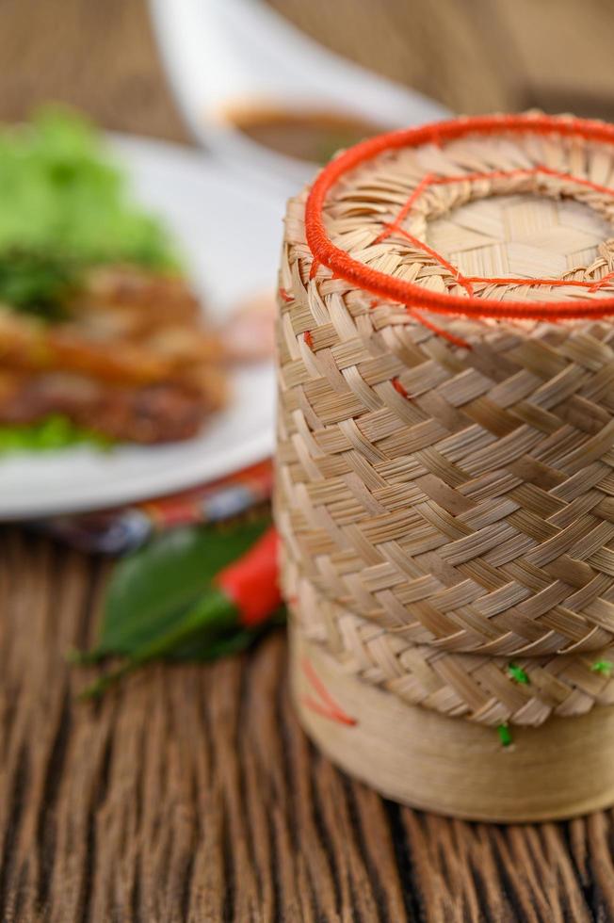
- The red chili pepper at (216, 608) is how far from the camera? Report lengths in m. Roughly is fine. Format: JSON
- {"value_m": 0.58}
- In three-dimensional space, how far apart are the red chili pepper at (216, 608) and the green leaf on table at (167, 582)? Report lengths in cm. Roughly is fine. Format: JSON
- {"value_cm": 3}
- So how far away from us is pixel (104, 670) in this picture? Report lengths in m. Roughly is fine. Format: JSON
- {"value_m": 0.58}
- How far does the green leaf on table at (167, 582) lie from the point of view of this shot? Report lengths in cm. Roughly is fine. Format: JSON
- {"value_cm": 61}
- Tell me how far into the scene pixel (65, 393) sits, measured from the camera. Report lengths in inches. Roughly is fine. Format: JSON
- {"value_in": 27}
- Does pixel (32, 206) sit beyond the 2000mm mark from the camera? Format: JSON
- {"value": false}
